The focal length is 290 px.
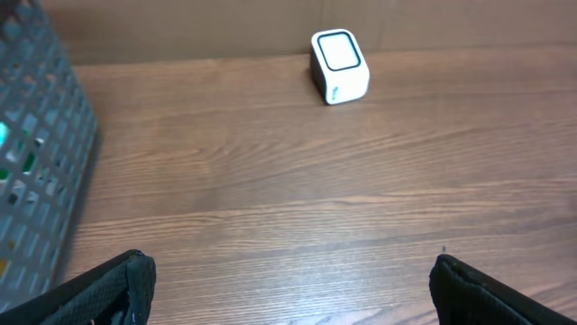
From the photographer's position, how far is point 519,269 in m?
0.412

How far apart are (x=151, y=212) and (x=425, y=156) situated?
0.463 metres

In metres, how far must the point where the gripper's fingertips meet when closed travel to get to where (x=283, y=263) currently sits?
0.327

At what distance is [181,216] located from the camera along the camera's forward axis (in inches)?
17.25

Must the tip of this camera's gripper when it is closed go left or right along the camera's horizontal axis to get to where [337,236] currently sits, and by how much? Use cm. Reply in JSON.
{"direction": "right", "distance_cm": 7.2}

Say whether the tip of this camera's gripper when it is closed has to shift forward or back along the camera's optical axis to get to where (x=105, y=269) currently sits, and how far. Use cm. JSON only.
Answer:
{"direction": "back", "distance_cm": 1.9}

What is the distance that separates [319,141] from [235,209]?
7.63 inches

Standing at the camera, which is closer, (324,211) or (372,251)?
(372,251)

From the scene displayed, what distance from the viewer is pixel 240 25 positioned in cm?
61.3

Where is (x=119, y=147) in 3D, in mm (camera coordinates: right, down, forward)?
(-295, -27, 506)

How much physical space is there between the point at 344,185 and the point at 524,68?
0.562 metres

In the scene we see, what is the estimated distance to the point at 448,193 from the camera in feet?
1.566

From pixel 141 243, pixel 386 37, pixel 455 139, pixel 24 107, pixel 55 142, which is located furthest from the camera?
pixel 386 37

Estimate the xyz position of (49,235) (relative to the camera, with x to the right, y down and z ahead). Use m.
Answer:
(-0.280, 0.084, 0.338)

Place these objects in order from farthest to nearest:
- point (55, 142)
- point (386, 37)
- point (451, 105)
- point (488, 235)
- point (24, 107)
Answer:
point (386, 37) → point (451, 105) → point (488, 235) → point (55, 142) → point (24, 107)

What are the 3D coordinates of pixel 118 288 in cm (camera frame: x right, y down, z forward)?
(-4.7, 3.4, 8.0)

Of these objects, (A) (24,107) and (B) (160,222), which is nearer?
(A) (24,107)

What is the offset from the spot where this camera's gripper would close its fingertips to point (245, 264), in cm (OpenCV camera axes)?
(-5.9, 10.5, 30.6)

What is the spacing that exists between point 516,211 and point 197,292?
49.7 centimetres

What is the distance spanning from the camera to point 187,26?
60.4 cm

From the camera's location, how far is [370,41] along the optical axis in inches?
26.62

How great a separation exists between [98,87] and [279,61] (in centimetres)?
37.8

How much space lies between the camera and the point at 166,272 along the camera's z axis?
0.391 meters

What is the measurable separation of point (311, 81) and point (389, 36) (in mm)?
225

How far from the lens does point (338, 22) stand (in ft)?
2.063

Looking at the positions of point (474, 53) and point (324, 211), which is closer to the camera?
point (324, 211)

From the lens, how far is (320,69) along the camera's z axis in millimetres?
555
